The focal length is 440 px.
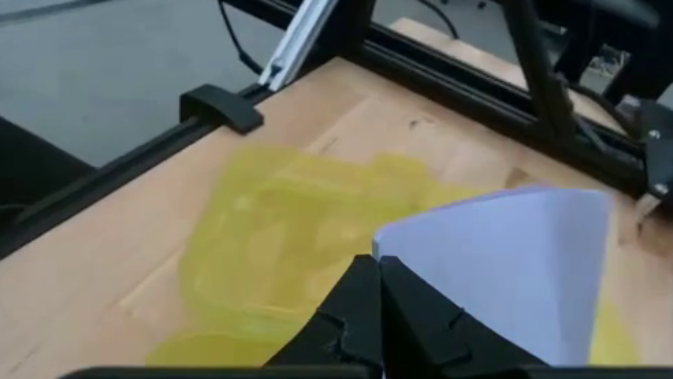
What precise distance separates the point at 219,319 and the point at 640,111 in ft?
1.50

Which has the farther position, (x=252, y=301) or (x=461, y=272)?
(x=252, y=301)

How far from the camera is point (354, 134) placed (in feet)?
1.13

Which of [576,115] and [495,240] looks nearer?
[495,240]

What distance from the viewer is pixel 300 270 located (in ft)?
0.78

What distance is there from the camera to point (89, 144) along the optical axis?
114.9 cm

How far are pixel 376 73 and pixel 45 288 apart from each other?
0.33 metres

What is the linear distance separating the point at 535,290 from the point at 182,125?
0.25 meters

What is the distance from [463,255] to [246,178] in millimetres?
182

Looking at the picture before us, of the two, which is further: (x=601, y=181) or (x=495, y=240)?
(x=601, y=181)

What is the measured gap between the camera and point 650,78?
687 mm

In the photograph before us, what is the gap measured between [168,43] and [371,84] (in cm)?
140.4

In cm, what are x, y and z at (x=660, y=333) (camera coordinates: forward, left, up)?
(26.4, -19.6, -8.7)

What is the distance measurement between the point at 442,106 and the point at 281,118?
0.531 ft

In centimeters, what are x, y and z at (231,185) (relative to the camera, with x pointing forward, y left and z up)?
(27.3, 6.4, 0.2)

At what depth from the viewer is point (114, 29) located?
5.172ft

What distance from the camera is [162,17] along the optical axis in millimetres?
1723

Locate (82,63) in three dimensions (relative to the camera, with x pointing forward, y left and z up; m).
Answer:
(1.390, 0.794, 0.394)

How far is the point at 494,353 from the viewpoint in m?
0.06

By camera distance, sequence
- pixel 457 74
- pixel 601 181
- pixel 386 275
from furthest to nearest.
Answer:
pixel 457 74 > pixel 601 181 > pixel 386 275

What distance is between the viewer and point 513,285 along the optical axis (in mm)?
134

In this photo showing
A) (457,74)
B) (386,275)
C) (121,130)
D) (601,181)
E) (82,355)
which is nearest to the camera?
(386,275)

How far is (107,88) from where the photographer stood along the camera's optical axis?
1.33 meters
